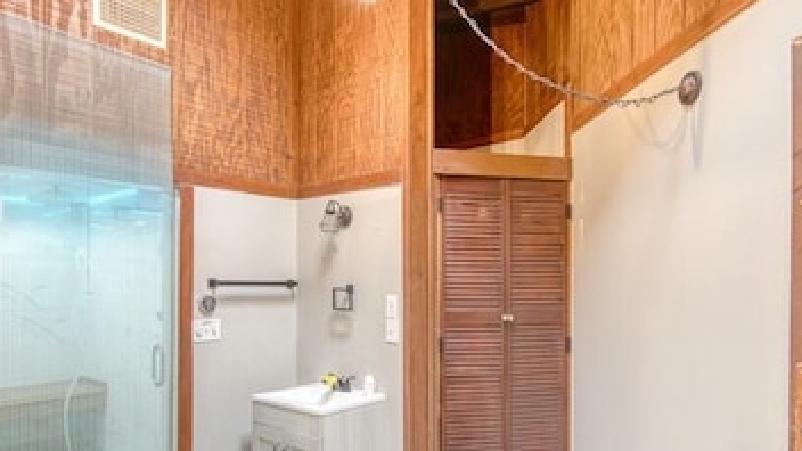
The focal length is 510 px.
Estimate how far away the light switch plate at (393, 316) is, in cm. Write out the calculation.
Opposite edges: (393, 293), (393, 344)
True size ≈ 29.3 cm
Size in pixels = 344 − 293 = 51 px
Depth = focal length × true size / size in pixels = 510 × 29.3 / 51 = 293.0 cm
